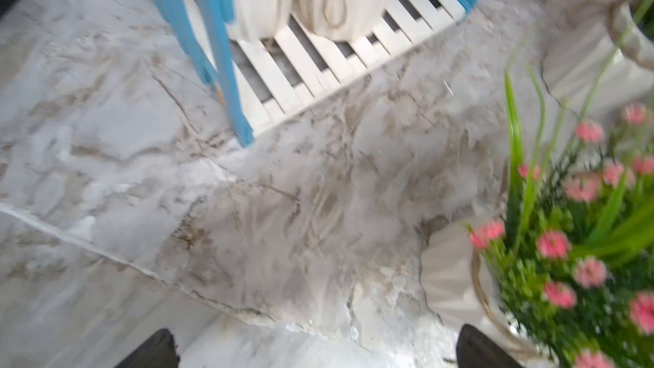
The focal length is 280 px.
Query: how much do we translate the arm in the plane normal to the approach direction to target the pink plant @ (x=594, y=367)
A rough figure will do.
Result: Right 10 centimeters; down 1 centimeter.
